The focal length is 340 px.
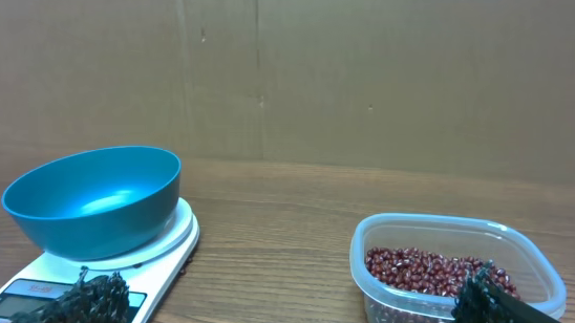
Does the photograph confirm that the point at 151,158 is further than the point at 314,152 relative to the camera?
No

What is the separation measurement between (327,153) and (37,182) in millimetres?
429

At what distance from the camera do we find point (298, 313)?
1.047 ft

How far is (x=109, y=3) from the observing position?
602mm

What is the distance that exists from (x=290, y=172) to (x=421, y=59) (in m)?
0.28

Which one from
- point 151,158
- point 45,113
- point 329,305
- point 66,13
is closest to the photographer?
point 329,305

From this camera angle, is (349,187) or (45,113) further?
(45,113)

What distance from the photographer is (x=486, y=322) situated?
8.0 cm

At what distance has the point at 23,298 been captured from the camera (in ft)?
1.03

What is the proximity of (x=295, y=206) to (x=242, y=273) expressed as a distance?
0.15 metres

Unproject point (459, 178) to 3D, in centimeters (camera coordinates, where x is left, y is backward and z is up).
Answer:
(-29.3, -57.4, -3.0)

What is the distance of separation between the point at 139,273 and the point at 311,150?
0.37 metres

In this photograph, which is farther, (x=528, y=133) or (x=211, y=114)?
(x=211, y=114)

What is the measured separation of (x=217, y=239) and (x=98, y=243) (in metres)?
0.15

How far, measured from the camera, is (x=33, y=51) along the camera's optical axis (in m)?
0.67

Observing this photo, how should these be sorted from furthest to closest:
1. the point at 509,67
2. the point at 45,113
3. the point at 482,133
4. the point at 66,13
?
the point at 45,113 → the point at 66,13 → the point at 482,133 → the point at 509,67

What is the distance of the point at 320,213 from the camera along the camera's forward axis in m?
0.48

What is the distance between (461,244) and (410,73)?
30.7 centimetres

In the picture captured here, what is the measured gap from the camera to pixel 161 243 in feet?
1.18

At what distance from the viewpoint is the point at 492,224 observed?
0.32 meters

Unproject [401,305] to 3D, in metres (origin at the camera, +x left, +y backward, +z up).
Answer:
(-0.083, -0.242, -0.105)

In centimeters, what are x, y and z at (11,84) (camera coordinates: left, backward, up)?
(57.1, -71.2, 15.9)

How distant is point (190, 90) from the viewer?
2.079 ft
